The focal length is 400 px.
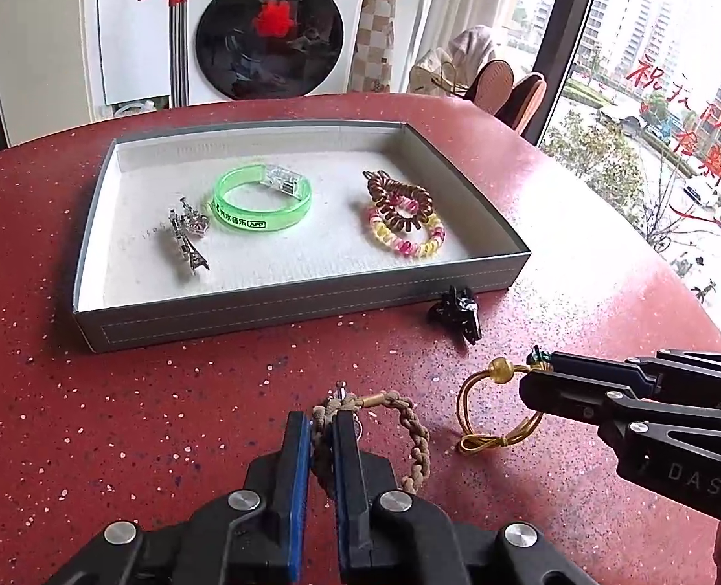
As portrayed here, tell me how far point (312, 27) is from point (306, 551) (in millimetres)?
1392

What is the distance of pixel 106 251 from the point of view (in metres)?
0.232

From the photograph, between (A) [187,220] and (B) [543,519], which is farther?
(A) [187,220]

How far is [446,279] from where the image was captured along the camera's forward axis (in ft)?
0.813

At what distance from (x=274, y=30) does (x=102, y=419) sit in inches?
51.00

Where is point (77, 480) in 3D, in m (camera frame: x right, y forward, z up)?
(-0.131, 0.136, -0.087)

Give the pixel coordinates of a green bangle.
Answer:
(263, 199)

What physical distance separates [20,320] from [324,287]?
19.7 centimetres

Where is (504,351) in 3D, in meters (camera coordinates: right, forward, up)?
(0.094, 0.246, -0.037)

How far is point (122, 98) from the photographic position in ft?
3.415

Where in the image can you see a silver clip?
(184, 240)

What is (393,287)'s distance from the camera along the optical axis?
23.5cm

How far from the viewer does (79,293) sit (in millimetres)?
170

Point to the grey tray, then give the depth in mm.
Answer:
[291,306], 214 mm

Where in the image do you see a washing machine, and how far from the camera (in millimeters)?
(276, 20), 1043 millimeters

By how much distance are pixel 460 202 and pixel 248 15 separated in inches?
43.86

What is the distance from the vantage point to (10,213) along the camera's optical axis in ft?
0.821

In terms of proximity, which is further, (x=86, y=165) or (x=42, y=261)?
(x=86, y=165)

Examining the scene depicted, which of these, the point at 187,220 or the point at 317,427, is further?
the point at 187,220

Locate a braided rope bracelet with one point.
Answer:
(404, 428)

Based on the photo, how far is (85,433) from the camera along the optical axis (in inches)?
6.03

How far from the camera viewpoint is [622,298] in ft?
1.061
